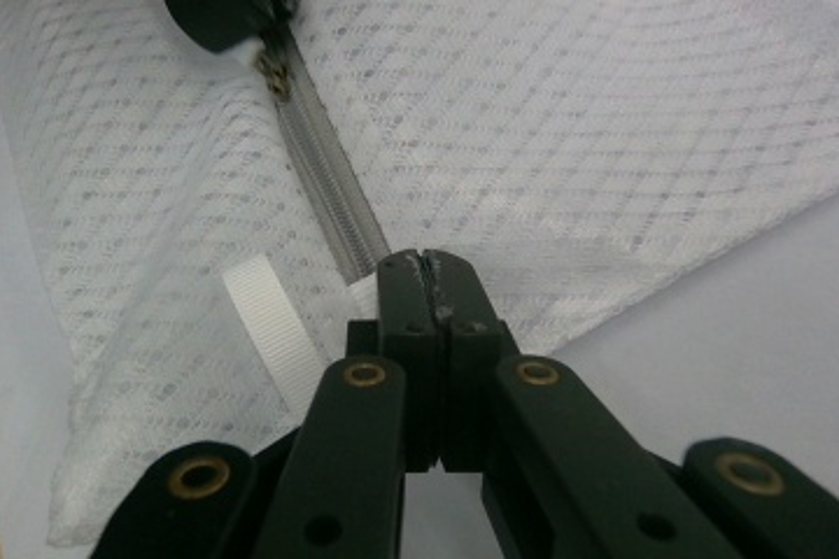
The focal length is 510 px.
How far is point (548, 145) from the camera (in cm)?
12.3
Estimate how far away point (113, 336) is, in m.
0.121
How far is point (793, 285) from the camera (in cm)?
10.2
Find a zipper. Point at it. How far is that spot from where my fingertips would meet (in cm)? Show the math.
Where the fingertips would meet: at (430, 308), depth ≈ 11.2 cm
Zipper: at (346, 215), depth ≈ 11.2 cm
Forward = object depth - fingertip depth = 11.2 - 11.2 = 0.0 cm
Right of the fingertips ≈ -1.9 cm
Down from the fingertips ≈ -2.1 cm
Distance = sqrt(forward^2 + right^2 + down^2) = sqrt(0.0^2 + (-1.9)^2 + (-2.1)^2) = 2.8 cm
